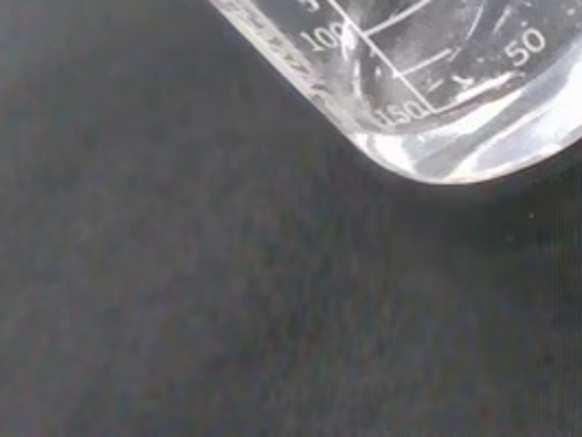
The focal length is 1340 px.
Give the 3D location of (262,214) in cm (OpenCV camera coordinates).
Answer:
(-0.5, -0.1, 23.6)

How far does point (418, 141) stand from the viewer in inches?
7.74

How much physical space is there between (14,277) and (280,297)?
8.4 cm

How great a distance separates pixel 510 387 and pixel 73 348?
0.101 m

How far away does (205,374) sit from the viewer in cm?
21.9

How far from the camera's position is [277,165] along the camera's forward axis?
24.2 cm

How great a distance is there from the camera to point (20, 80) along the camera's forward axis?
1.111 feet

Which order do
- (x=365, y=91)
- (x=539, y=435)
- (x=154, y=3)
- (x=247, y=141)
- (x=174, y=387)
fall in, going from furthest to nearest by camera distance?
(x=154, y=3) > (x=247, y=141) > (x=174, y=387) > (x=365, y=91) > (x=539, y=435)

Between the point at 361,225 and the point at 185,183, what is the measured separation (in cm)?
5.4

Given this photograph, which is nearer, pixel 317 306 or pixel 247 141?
pixel 317 306

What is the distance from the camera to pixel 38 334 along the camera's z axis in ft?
0.855

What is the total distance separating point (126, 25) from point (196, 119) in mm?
57

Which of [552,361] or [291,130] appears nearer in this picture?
[552,361]

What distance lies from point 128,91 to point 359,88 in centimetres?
11.6

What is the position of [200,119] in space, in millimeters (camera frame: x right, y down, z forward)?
(-18, -20, 270)

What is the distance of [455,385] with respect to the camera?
18.2cm

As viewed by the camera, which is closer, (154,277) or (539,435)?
(539,435)

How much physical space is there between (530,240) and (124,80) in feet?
0.449

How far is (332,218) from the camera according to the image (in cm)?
22.2

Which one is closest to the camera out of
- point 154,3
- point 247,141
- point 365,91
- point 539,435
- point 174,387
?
point 539,435

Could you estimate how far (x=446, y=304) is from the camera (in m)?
0.193

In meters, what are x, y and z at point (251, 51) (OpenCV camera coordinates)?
(-0.008, -0.034, 0.272)

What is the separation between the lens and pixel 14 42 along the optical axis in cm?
35.6
